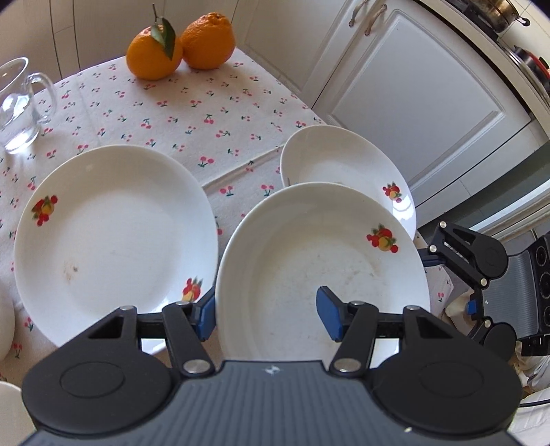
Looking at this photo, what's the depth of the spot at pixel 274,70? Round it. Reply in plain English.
The depth is 100 centimetres.

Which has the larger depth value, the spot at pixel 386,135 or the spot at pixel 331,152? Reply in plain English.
The more distant is the spot at pixel 386,135.

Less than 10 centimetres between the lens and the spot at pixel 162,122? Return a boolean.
False

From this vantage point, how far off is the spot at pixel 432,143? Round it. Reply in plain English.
Somewhere near 70 centimetres.

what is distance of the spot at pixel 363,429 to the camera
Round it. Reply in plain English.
The spot at pixel 363,429 sits about 4 centimetres away.

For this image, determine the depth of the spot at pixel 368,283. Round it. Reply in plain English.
Approximately 17 centimetres.

